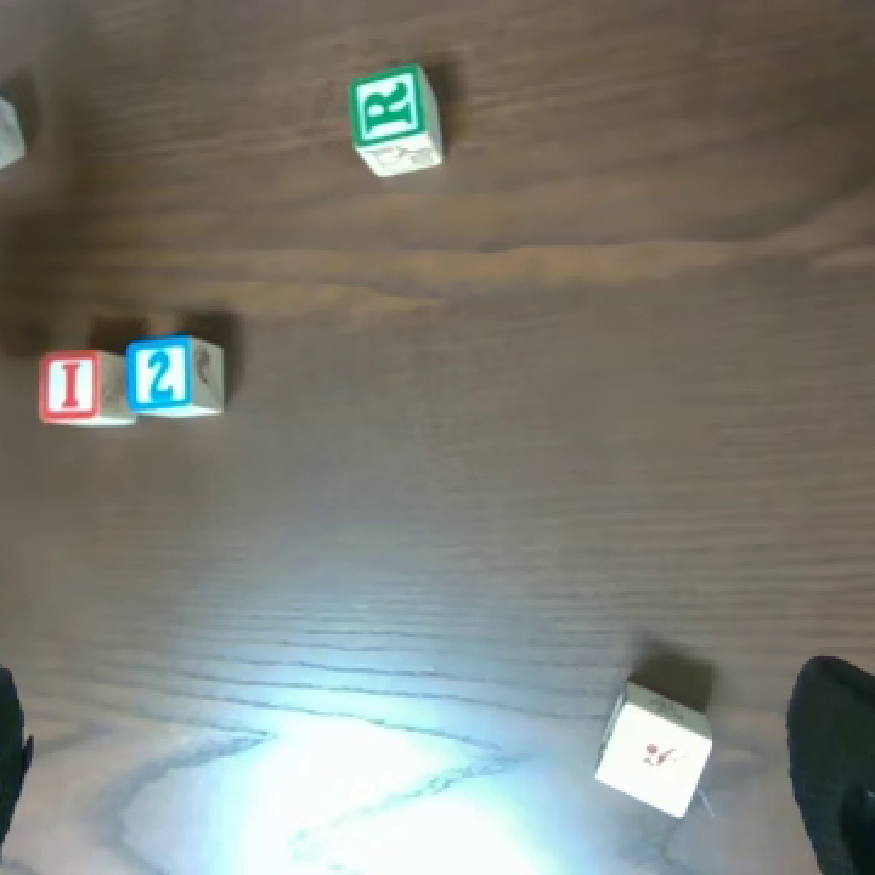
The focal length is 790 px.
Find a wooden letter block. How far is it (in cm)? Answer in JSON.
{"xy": [657, 744], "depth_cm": 26.8}
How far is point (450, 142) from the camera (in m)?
0.33
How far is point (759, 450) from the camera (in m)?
0.29
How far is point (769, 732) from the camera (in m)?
0.28
